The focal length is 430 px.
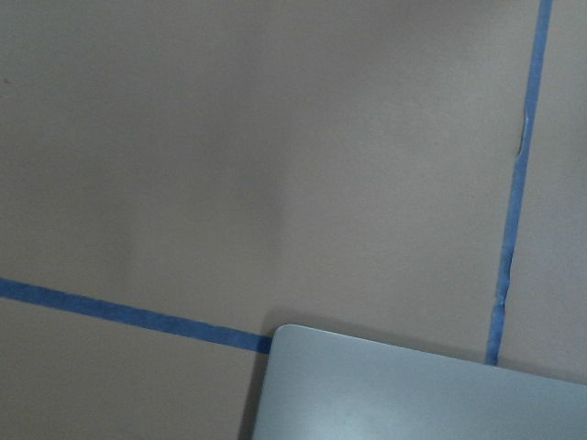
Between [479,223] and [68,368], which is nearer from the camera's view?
[68,368]

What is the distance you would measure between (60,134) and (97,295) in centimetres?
9.4

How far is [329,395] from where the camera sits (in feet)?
0.824

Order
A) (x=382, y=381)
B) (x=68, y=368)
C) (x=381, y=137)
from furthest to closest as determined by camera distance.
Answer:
(x=381, y=137) → (x=382, y=381) → (x=68, y=368)

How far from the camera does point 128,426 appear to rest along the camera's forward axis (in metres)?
0.236

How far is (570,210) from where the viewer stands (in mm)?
304

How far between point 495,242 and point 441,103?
0.102 metres

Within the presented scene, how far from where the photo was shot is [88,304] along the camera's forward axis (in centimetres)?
23.7

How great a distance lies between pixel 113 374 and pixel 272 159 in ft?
0.506

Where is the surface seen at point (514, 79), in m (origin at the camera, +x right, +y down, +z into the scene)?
(0.157, -0.102, 0.304)

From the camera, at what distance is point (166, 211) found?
24.9 centimetres

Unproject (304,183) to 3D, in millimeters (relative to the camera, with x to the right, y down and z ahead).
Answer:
(6, -24, 267)

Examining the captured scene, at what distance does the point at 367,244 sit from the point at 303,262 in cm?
4.4

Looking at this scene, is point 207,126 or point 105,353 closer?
point 105,353

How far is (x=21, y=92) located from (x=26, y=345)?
14.0 centimetres

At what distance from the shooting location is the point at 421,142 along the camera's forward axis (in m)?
0.286

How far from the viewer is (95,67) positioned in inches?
9.75

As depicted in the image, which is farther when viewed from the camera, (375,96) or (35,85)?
(375,96)

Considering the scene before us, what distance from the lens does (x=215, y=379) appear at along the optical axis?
0.809 ft

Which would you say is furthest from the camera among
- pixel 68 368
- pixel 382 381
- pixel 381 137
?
pixel 381 137

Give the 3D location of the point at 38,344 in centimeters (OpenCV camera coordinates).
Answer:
(-13.9, 6.6, 23.0)

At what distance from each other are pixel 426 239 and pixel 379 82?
108 millimetres

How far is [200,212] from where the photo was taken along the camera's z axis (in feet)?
0.830
